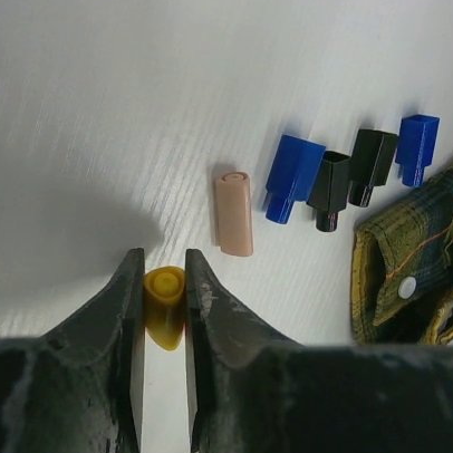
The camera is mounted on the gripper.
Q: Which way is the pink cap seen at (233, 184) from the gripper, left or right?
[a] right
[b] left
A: a
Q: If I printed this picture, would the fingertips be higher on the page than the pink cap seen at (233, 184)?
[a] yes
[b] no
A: b
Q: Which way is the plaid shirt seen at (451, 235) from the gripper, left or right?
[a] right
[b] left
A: a
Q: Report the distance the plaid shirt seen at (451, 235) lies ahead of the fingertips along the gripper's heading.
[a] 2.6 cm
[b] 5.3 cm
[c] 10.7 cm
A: b
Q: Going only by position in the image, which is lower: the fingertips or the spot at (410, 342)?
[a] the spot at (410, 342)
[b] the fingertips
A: a
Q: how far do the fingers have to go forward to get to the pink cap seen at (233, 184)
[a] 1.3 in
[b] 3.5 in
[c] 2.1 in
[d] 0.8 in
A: d
